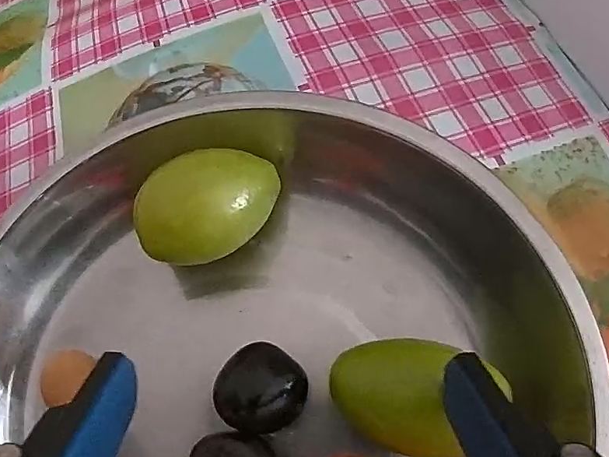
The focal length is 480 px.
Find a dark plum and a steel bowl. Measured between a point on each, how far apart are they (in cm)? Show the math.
Dark plum: at (260, 391), depth ~ 13.7 cm
Steel bowl: at (390, 233), depth ~ 17.2 cm
Offset across the image ~ 6.6 cm
Depth offset = 17.2 - 13.7 = 3.5 cm
Straight-line distance = sqrt(offset across the image**2 + depth offset**2) = sqrt(6.6**2 + 3.5**2) = 7.5 cm
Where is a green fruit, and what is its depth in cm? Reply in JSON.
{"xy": [386, 384], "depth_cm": 12.8}
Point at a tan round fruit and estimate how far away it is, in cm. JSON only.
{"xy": [70, 367], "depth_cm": 15.0}
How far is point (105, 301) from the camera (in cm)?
17.7
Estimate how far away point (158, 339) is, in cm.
17.0
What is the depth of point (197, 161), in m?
0.159
